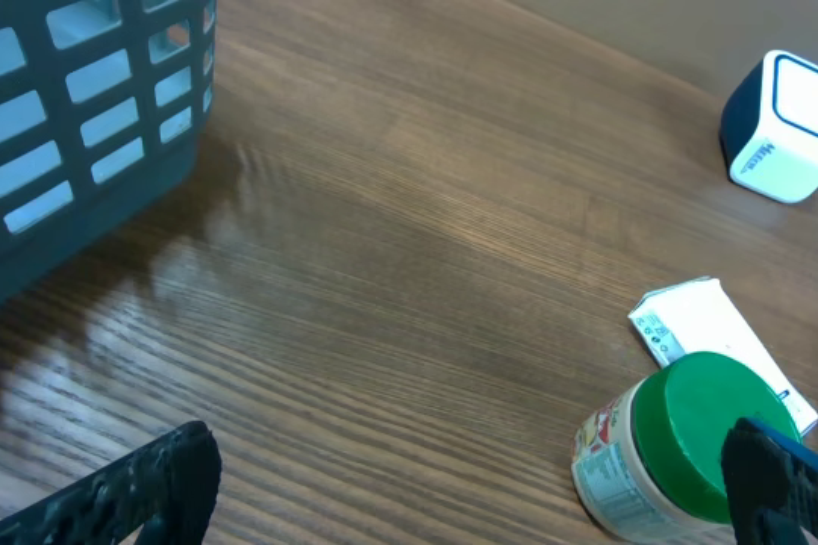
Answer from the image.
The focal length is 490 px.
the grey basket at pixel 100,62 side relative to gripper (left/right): Left.
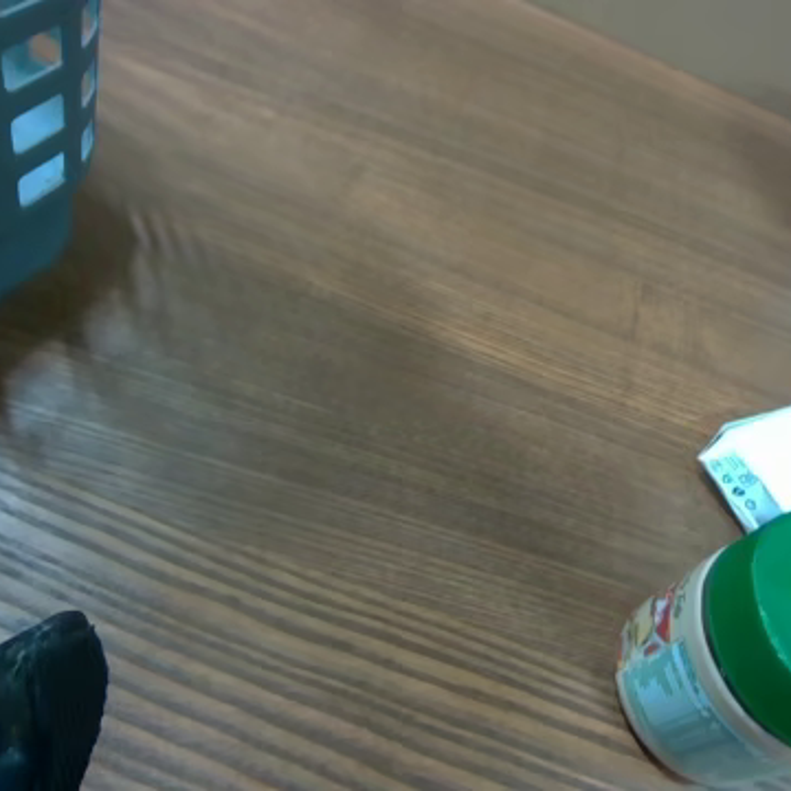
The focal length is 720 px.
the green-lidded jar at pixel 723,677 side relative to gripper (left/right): Right.
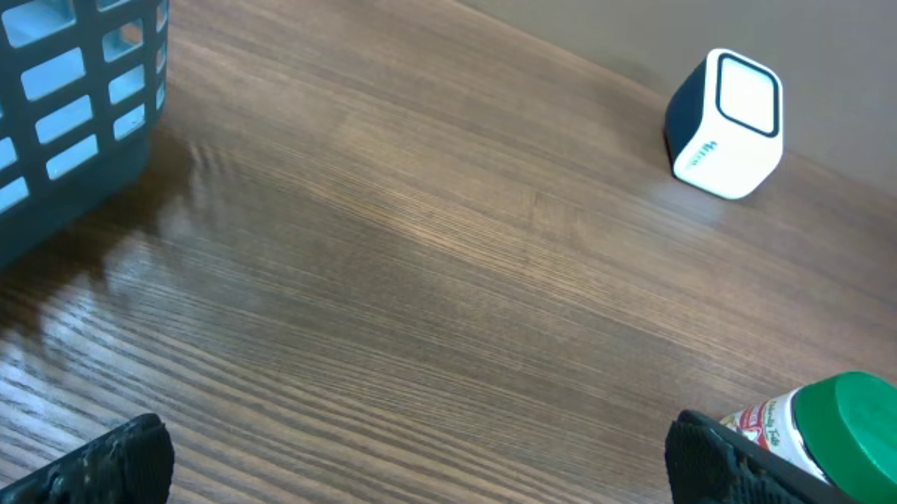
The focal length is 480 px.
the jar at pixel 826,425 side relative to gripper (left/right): Right.
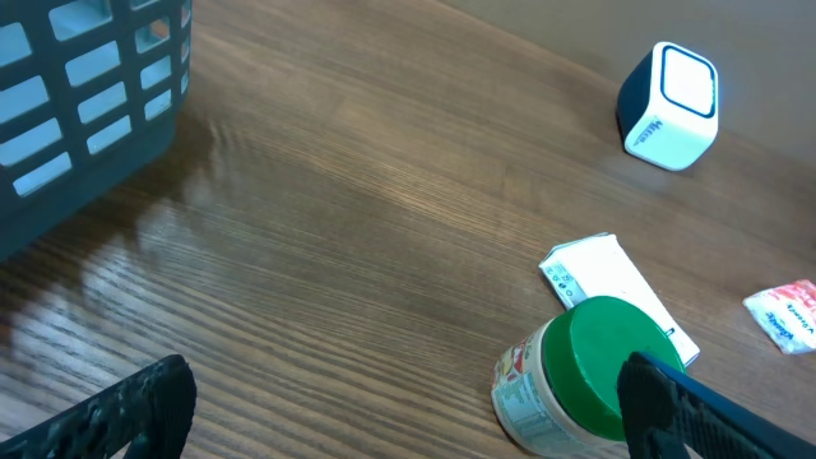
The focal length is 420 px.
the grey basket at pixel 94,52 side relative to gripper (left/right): Left.
